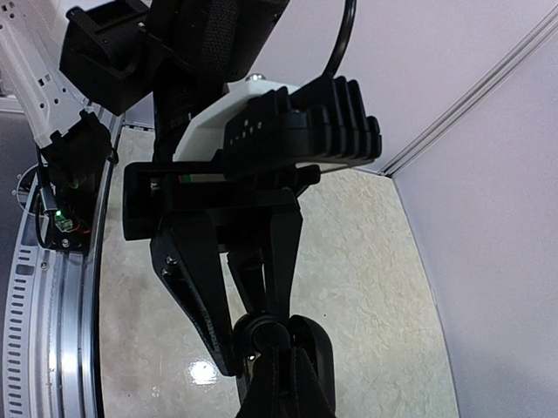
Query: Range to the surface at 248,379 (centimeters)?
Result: 11.5 cm.
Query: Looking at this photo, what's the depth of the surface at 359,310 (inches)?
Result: 20.9 in.
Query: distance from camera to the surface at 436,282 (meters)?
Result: 0.667 m.
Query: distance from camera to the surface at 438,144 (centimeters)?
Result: 70.3 cm.
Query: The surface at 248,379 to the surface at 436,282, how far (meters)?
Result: 0.697 m.
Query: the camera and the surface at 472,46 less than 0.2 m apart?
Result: No.
